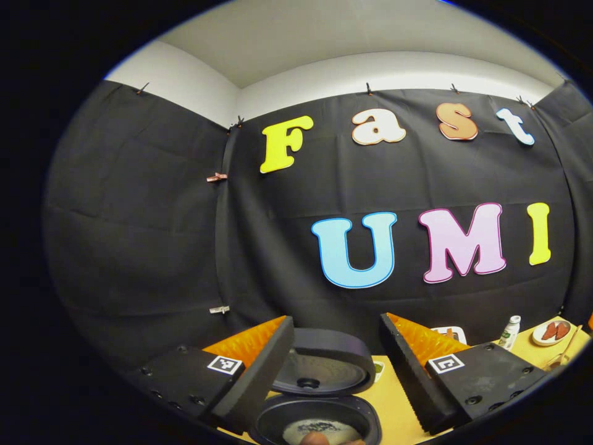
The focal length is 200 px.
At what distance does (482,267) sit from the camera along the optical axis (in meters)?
0.461

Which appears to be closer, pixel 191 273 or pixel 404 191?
pixel 404 191

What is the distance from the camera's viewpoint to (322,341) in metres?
0.196

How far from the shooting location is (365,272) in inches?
26.83

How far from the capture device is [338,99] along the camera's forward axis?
0.861m

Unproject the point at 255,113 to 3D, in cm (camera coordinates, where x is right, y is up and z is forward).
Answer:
(-35.3, 91.6, 126.2)

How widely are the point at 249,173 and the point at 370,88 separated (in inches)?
33.98

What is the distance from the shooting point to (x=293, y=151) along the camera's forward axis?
35.83 inches

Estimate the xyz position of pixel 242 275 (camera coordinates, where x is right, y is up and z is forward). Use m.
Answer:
(-0.277, -0.292, 0.929)

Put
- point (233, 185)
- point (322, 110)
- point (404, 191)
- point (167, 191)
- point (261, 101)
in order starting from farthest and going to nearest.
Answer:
point (261, 101)
point (233, 185)
point (322, 110)
point (167, 191)
point (404, 191)

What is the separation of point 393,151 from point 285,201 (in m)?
0.526

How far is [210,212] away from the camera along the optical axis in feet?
3.178

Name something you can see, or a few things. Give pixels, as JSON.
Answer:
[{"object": "rice cooker", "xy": [317, 420]}]

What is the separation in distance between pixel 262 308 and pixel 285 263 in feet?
0.946

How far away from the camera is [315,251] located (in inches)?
30.83

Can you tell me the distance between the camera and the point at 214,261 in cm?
92.4

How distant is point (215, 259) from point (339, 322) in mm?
672

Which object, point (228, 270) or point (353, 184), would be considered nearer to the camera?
point (353, 184)
